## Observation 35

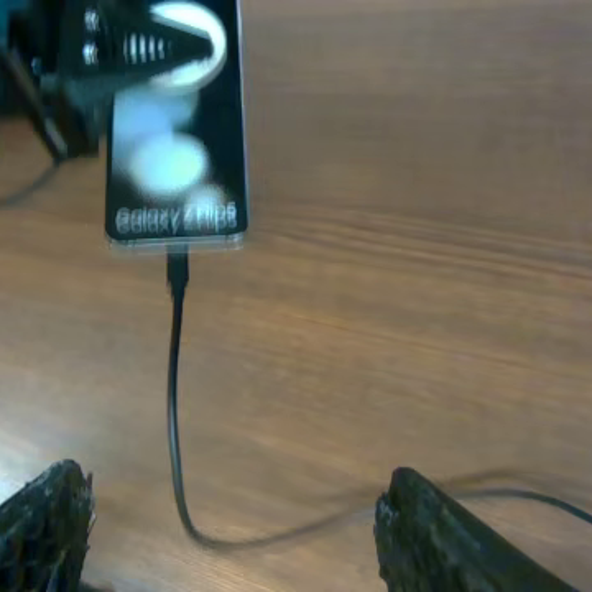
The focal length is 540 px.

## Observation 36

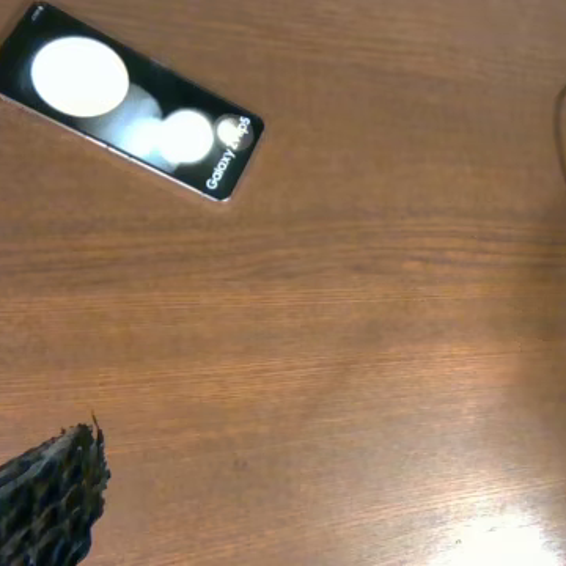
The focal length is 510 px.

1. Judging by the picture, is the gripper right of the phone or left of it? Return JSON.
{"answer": "right"}
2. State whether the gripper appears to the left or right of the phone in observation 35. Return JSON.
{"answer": "right"}
